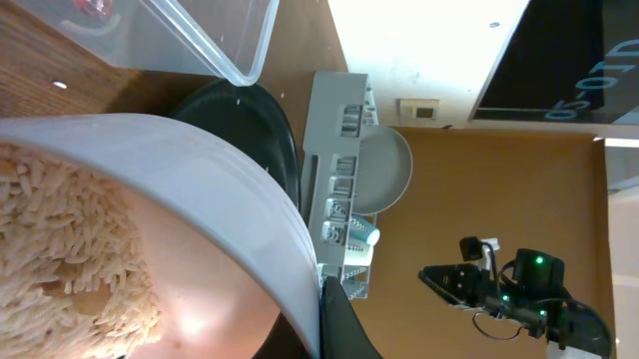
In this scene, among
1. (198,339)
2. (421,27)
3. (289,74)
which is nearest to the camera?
(198,339)

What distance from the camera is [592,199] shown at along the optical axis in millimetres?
940

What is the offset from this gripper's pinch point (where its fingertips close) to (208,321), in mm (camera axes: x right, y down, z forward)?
(-47, 27, 42)

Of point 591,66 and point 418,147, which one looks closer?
point 591,66

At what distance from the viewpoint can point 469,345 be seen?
0.973 m

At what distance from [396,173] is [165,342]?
20.82 inches

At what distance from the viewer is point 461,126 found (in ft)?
3.576

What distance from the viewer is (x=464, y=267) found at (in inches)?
21.76

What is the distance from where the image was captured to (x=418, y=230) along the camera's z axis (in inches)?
41.98

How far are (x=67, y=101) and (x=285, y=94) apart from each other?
0.330 metres

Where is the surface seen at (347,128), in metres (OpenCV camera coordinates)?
(0.049, -0.093, 0.581)

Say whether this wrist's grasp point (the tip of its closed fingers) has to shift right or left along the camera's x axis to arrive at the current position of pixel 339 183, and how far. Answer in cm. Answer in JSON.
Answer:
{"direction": "right", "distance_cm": 3.5}

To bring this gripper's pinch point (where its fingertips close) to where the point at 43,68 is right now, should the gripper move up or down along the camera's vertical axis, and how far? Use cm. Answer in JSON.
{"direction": "up", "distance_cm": 9.4}

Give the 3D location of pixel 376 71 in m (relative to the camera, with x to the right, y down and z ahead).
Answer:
(0.153, -0.295, 0.876)

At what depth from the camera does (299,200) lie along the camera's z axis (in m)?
0.533

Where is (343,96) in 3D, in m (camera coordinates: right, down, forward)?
(0.043, -0.154, 0.596)

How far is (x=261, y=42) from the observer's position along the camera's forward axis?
7.67 inches

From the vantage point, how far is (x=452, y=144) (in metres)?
1.091

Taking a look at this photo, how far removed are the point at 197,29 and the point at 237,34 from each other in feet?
0.218

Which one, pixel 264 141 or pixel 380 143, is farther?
pixel 380 143

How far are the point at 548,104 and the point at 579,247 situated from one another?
0.424 meters

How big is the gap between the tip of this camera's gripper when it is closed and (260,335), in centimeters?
4.9

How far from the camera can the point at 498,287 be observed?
54.3 cm

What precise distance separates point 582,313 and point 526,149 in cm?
64.8

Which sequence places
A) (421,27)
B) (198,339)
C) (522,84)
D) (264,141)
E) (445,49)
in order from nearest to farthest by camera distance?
(198,339)
(264,141)
(421,27)
(445,49)
(522,84)

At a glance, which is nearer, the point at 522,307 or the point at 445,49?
the point at 522,307

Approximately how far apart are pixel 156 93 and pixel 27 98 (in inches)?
3.55
